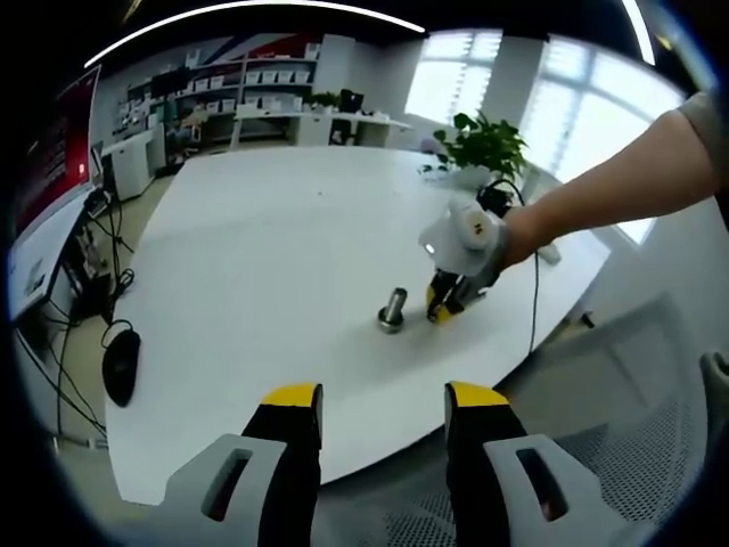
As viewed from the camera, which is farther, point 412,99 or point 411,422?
point 412,99

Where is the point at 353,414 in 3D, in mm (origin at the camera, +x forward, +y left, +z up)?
(236, 29, -150)

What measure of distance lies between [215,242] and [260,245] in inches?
3.88

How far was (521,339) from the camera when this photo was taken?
36.7 centimetres

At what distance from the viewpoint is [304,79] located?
144.79 inches

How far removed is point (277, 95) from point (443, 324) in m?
5.668

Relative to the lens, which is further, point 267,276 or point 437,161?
point 437,161

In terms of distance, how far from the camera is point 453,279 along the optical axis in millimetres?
315

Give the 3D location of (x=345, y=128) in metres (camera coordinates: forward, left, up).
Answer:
(3.631, 0.596, 2.617)

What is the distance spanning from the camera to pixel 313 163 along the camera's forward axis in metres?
0.797

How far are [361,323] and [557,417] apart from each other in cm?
35.2

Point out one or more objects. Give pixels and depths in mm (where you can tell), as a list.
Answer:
- potted plant (484,148): 805 mm
- mouse (117,365)

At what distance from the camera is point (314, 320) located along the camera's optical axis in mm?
317

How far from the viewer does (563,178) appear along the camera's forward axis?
5.843 feet

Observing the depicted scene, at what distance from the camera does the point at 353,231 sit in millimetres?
499

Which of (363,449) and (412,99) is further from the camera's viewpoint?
(412,99)

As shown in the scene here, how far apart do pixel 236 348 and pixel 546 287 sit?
661 mm

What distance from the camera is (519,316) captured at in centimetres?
41.1
